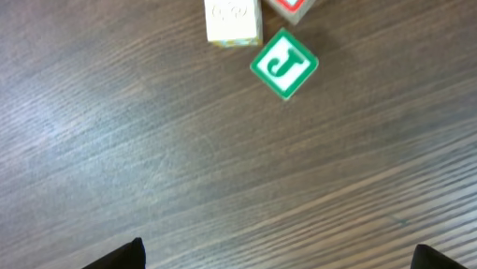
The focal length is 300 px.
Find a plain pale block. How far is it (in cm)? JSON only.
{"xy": [231, 1], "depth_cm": 17.2}
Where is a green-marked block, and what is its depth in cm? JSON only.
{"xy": [285, 64], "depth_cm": 17.5}
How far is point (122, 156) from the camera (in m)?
0.228
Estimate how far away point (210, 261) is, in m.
0.237
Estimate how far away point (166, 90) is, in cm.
21.6
